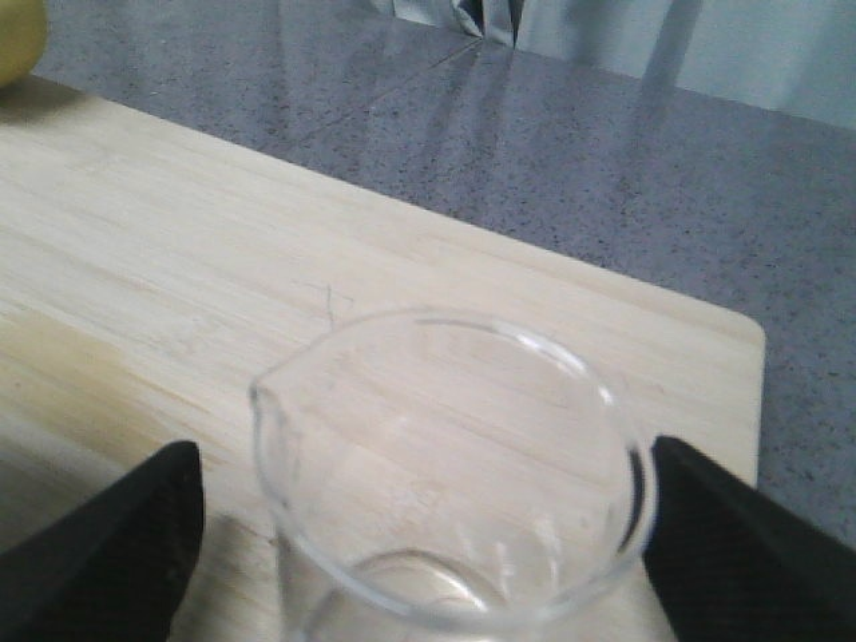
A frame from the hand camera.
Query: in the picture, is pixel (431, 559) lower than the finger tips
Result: Yes
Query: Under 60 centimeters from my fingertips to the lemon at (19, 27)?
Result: Yes
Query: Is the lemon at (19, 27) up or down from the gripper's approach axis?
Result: Up
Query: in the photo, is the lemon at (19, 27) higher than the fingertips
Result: Yes
